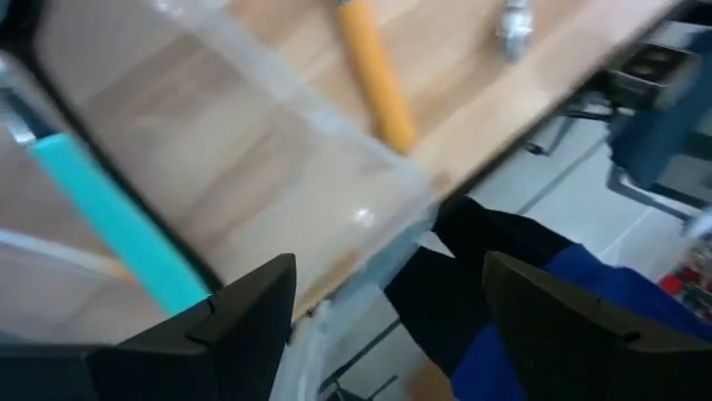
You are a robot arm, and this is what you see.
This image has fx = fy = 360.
- pixel (x=675, y=234) camera depth: 392.7 cm
- pixel (x=22, y=316) observed depth: 15.6 cm
- pixel (x=161, y=76) distance from lens: 14.1 cm
- pixel (x=117, y=133) observed depth: 14.2 cm
